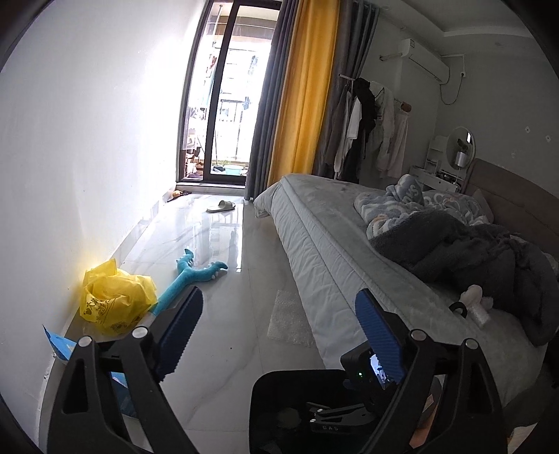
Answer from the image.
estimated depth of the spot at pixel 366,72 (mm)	1709
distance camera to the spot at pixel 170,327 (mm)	80
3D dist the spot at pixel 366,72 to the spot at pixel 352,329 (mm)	2469
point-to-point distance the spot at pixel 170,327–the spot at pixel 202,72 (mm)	2407
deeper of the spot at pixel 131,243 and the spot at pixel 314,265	spot at pixel 131,243
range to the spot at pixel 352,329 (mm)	395
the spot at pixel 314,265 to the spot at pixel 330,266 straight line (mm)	73
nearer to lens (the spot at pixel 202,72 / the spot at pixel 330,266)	spot at pixel 330,266
